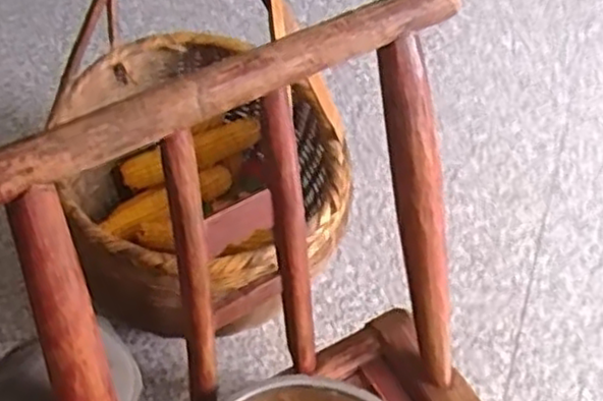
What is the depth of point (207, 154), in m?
1.055
